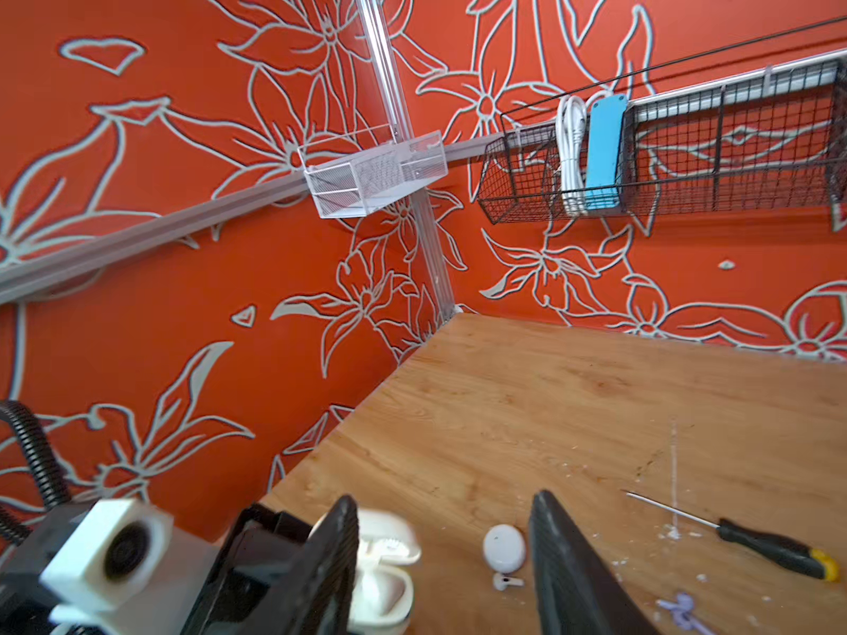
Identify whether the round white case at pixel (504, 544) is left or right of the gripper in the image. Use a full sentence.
The round white case at pixel (504, 544) lies to the gripper's right.
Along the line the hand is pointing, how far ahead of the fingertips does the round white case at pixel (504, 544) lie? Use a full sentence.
In the gripper's forward direction, the gap from the tips to the round white case at pixel (504, 544) measures 0.197 m.
